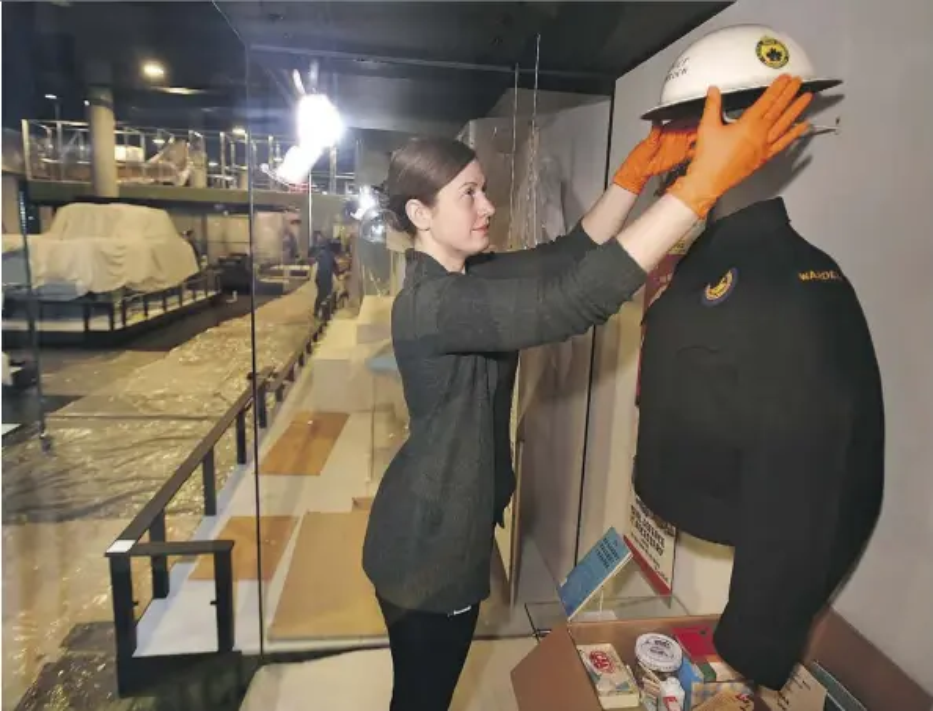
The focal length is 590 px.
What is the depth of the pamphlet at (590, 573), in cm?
112.0
